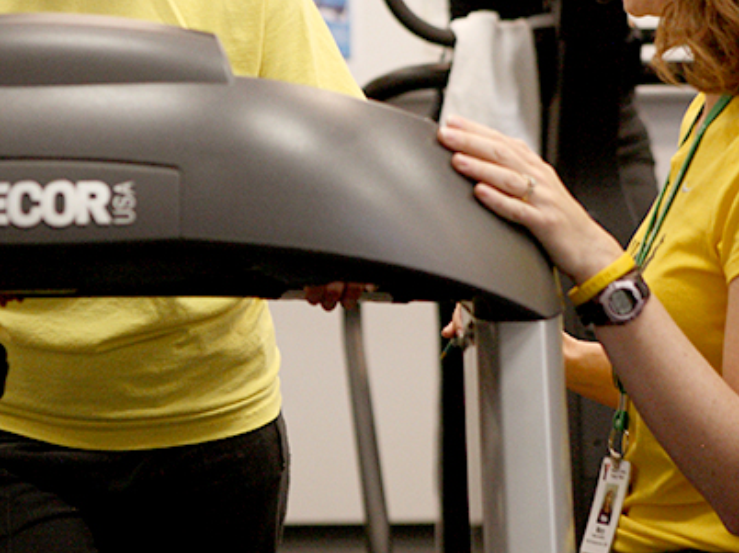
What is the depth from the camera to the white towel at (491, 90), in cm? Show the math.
Opposite edges: (533, 18), (533, 152)
Real size across the view ≈ 20.4 cm
Apparent size = 152 - 18 = 134 px
Focal length ≈ 1440 px
Depth = focal length · real size / apparent size = 1440 · 20.4 / 134 = 219.2 cm
